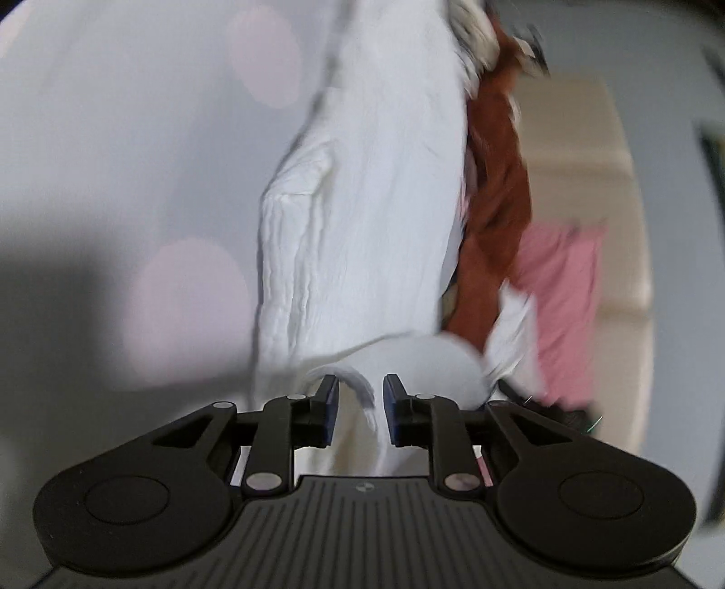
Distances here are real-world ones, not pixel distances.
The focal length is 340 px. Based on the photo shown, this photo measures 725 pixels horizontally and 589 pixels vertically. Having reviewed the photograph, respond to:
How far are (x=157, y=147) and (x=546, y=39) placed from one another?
5.871ft

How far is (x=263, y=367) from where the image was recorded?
163 mm

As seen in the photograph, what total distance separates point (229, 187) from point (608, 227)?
3.412 ft

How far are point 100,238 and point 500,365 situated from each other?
1.963ft

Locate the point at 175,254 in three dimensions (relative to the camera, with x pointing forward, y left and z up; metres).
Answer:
(0.125, 0.083, 0.019)

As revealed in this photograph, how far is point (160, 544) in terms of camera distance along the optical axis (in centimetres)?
3.5

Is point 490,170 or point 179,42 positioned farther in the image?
point 490,170

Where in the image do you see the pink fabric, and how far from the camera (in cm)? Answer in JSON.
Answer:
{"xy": [562, 295], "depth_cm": 73.1}

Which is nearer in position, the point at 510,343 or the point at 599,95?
the point at 510,343

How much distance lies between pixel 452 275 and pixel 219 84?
473mm

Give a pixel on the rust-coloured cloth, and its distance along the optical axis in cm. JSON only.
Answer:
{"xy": [494, 190], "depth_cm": 57.7}

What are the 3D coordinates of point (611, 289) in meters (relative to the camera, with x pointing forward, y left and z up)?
(0.762, -0.696, 0.028)

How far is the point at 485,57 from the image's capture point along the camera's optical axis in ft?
1.520

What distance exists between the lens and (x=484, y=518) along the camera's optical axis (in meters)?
0.047

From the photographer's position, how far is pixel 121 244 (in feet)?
0.332

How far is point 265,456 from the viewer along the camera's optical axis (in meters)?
0.067

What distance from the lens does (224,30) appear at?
12.5 cm

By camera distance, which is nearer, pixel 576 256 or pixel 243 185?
pixel 243 185

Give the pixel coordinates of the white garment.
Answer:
(363, 218)

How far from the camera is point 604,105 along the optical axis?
853mm
